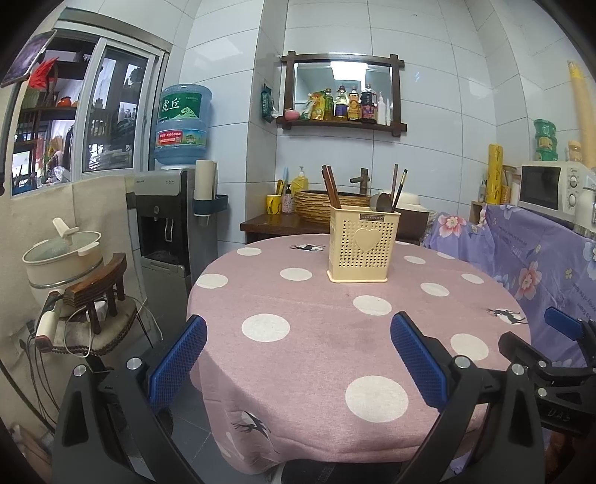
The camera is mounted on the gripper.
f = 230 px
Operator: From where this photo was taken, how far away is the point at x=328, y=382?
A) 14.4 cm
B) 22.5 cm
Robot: B) 22.5 cm
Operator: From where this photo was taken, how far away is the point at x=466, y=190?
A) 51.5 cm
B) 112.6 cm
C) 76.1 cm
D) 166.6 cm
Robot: B) 112.6 cm
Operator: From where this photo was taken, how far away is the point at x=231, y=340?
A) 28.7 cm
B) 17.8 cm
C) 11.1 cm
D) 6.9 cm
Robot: A) 28.7 cm
